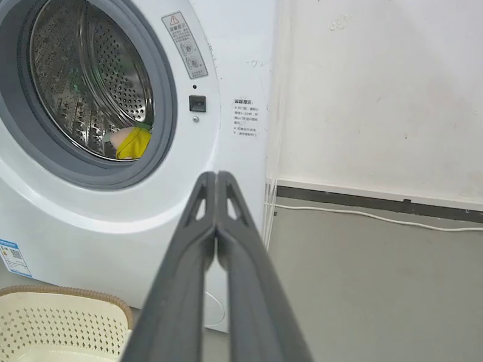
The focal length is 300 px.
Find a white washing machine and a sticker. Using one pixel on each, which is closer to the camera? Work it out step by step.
White washing machine: at (93, 42), depth ≈ 69.7 cm
Sticker: at (174, 22), depth ≈ 35.9 cm
Comparison: 35.9 < 69.7
Closer: sticker
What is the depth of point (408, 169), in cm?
85.2
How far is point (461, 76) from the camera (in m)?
0.715
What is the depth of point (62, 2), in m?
0.530
